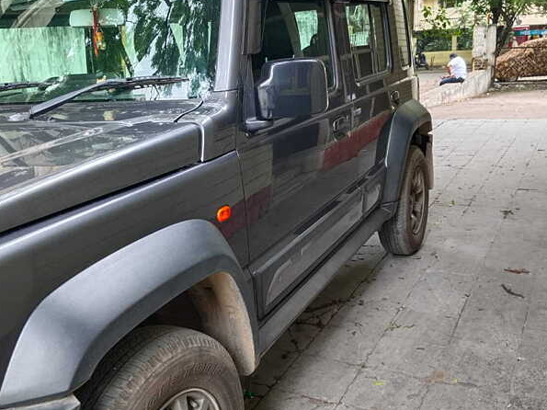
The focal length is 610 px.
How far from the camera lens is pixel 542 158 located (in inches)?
326

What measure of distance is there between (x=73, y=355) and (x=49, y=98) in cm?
125

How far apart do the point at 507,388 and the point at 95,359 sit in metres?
2.23

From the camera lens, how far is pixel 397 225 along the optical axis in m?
4.58

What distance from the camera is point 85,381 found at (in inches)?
59.5

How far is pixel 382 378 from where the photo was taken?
10.3 feet

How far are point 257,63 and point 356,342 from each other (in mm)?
1849

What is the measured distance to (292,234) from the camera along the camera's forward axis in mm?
2752

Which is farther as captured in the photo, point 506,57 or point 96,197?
point 506,57

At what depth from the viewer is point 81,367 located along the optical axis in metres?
1.49

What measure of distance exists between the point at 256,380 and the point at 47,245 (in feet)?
6.49

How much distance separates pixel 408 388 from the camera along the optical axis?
9.98 ft

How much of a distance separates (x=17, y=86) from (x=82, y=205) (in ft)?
3.69

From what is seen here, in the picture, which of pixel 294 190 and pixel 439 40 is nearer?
pixel 294 190

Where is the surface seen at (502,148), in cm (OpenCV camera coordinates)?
(347, -86, 917)

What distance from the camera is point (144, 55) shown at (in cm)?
237

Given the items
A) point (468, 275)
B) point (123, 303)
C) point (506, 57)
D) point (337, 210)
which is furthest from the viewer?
point (506, 57)

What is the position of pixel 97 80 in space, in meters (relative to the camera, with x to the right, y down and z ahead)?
(-0.68, -0.48, 2.36)

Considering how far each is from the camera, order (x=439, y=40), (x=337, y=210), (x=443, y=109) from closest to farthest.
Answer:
(x=337, y=210), (x=443, y=109), (x=439, y=40)

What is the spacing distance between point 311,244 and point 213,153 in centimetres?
100

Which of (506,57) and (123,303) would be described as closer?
(123,303)

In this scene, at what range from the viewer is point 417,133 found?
4682 millimetres

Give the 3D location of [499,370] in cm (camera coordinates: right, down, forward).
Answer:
(118, 86, 315)
